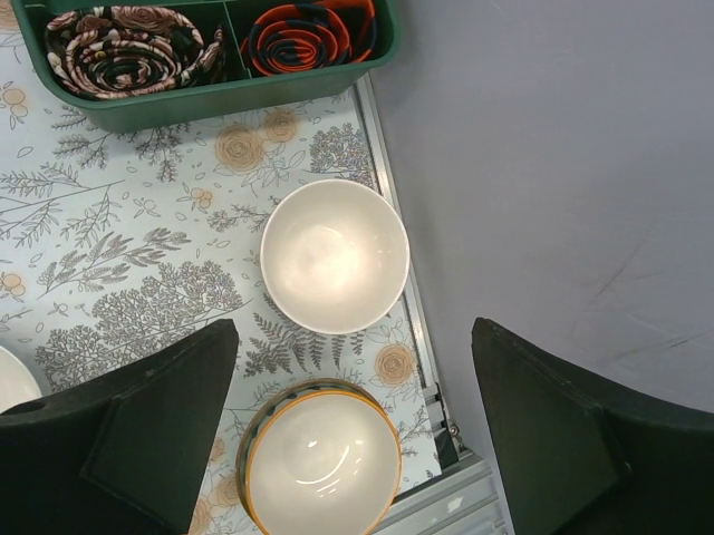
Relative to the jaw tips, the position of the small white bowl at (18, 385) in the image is lower.
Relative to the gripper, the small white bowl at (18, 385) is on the left.
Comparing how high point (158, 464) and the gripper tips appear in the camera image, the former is lower.
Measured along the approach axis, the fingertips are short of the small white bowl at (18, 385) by 0.052 metres.
